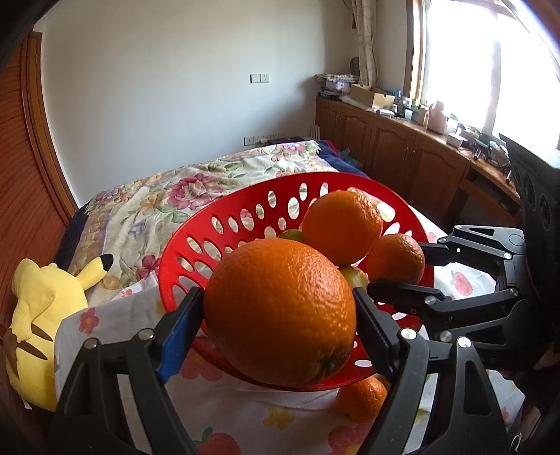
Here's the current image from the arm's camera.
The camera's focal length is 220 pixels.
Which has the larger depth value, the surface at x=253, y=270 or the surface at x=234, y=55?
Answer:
The surface at x=234, y=55
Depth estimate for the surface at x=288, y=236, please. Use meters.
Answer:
Around 0.241 m
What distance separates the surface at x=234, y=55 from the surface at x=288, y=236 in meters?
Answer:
Around 1.806 m
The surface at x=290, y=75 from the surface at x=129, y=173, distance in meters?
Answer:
Around 1.693 m
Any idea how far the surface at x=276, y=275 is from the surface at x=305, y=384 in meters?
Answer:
Around 0.050 m
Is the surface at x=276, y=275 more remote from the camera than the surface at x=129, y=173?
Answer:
Nope
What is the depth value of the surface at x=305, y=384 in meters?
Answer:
Around 0.074 m
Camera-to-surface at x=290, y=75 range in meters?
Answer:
Around 1.558 m
